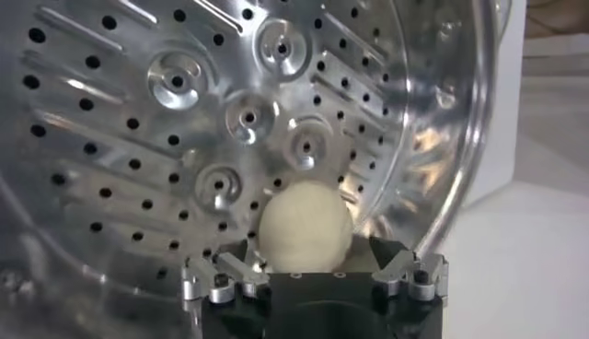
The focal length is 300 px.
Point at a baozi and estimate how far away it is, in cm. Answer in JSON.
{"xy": [304, 226], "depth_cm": 20.7}
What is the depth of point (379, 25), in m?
0.23
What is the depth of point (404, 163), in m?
0.26
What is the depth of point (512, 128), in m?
0.59
